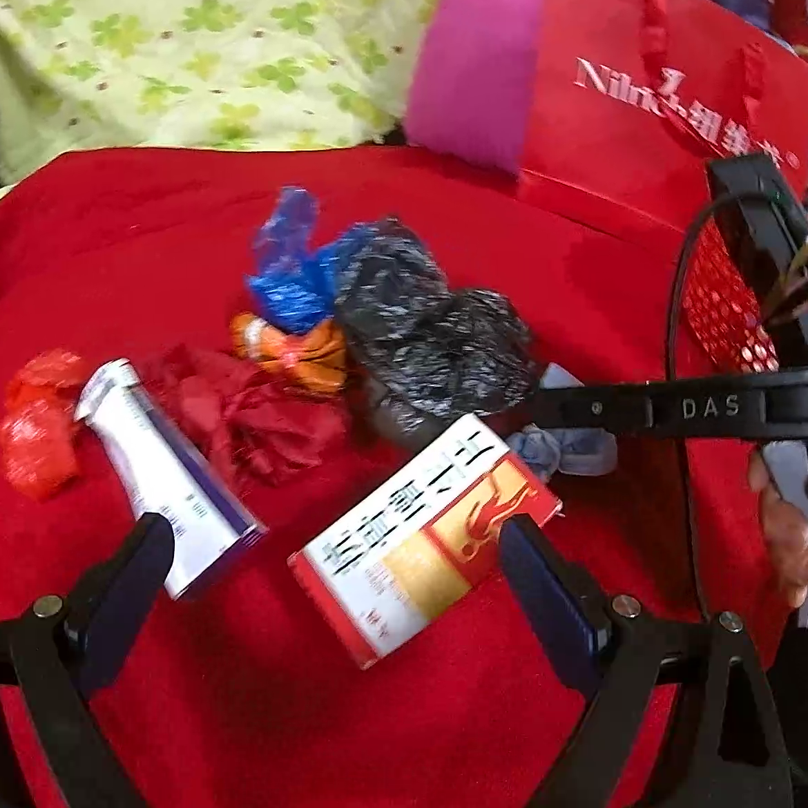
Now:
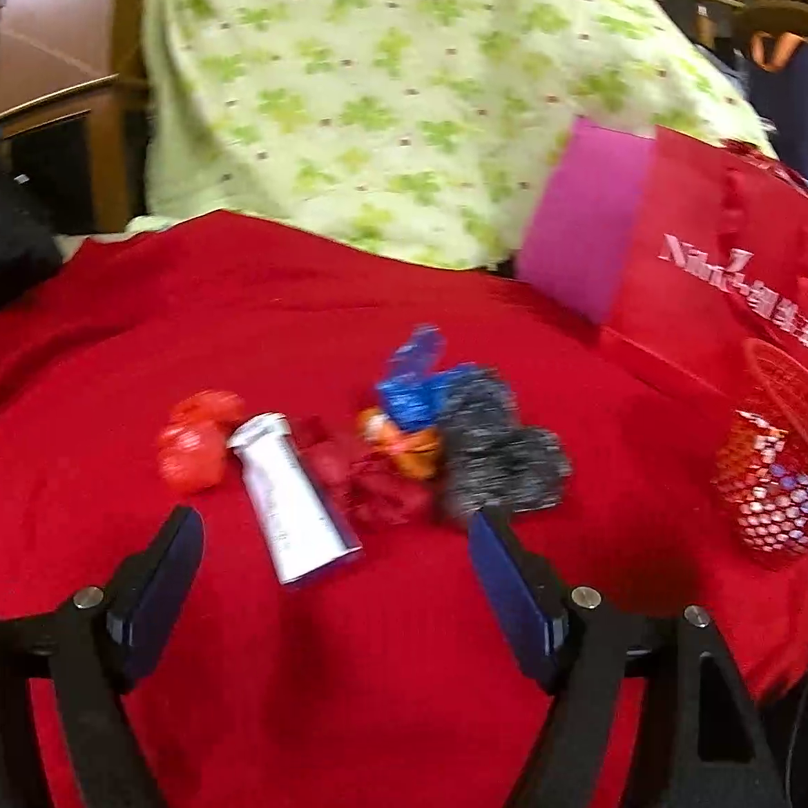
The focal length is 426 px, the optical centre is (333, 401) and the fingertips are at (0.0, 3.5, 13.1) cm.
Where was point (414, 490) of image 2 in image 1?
[322, 413]
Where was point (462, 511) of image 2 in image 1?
[398, 429]
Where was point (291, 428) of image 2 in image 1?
[137, 374]
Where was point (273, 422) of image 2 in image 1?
[116, 372]
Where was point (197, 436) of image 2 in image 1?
[31, 421]
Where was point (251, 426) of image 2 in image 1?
[94, 384]
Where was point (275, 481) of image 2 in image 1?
[130, 452]
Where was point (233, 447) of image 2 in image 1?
[82, 418]
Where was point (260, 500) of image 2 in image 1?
[127, 482]
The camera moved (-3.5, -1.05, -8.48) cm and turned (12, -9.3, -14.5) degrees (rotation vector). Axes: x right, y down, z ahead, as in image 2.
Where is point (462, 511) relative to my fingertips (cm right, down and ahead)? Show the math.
In image 1: (398, 429)
Lens distortion: too large to triangulate
Depth ≈ 24.8 cm
Right of the camera ≈ 8.0 cm
Down from the camera ≈ 6.8 cm
Offset = (right, down, depth) - fingertips = (8.0, 6.8, 24.8) - (0.0, 3.5, 13.1) = (8.0, 3.3, 11.7) cm
Is that point where the fingertips would close? no
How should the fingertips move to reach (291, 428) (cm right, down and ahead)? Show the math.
In image 1: (137, 374)
Lens distortion: too large to triangulate
Depth ≈ 32.1 cm
Right of the camera = (x - centre x) · depth / focal length = (291 - 333) · 32.1 / 426 = -3.2 cm
Down from the camera = (y - centre y) · depth / focal length = (428 - 401) · 32.1 / 426 = 2.0 cm
Offset = (right, down, depth) - fingertips = (-3.2, 2.0, 32.1) - (0.0, 3.5, 13.1) = (-3.2, -1.5, 19.0) cm
Is that point where the fingertips would close? no
